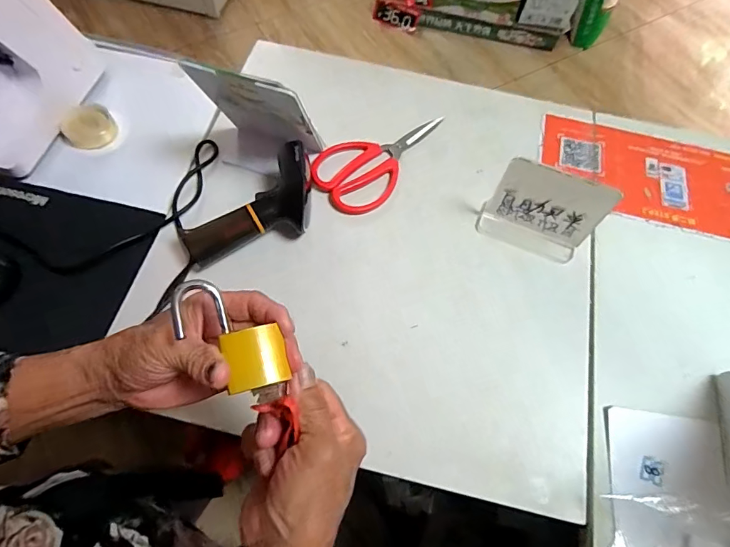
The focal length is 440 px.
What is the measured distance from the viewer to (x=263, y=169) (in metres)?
0.524

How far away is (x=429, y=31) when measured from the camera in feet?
6.291

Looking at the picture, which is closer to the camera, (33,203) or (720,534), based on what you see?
(720,534)

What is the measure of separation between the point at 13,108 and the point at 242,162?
25.7cm

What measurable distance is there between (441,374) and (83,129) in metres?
0.515

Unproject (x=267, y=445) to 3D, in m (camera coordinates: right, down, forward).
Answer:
(-0.058, 0.102, 0.260)

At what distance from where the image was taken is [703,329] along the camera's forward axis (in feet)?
1.543

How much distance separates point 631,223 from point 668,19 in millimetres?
2227

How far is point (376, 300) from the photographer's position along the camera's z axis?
0.465m

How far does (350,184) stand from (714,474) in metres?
0.458

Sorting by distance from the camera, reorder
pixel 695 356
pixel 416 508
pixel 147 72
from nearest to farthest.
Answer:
pixel 695 356, pixel 147 72, pixel 416 508

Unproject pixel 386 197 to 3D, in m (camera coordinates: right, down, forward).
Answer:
(0.025, -0.090, 0.521)

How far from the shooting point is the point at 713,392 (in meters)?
0.435

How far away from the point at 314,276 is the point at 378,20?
5.955 ft

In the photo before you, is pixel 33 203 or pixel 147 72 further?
pixel 147 72

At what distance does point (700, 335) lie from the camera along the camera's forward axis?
1.533 feet

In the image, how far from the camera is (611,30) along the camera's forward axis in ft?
6.736

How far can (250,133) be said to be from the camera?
52.1cm

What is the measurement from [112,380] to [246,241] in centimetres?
21.7

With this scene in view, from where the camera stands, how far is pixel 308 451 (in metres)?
0.242

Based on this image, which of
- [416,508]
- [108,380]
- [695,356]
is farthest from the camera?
[416,508]

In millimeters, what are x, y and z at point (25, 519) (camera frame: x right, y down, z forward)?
(-210, 153, 273)

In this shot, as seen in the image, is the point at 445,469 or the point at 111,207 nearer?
the point at 445,469
